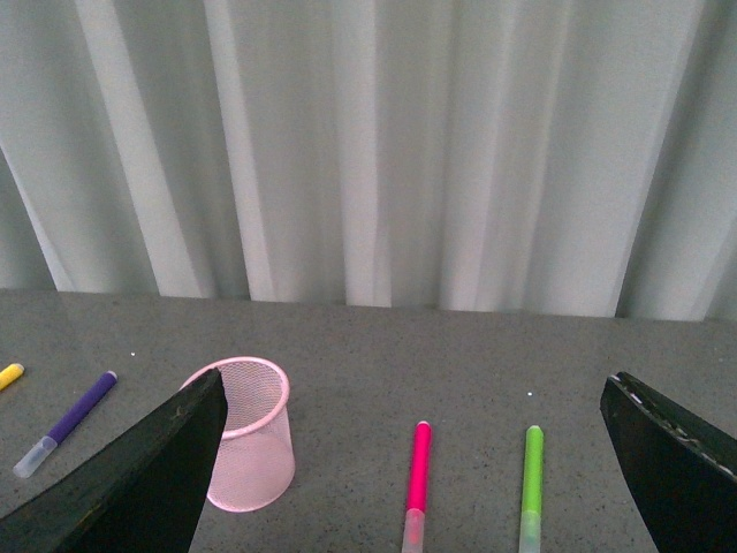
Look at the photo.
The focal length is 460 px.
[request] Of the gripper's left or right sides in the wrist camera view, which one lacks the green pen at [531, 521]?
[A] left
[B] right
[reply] [A]
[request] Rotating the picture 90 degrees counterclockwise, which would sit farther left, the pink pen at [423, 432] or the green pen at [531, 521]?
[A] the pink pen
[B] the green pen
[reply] [A]
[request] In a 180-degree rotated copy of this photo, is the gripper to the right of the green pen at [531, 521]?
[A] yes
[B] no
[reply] [A]
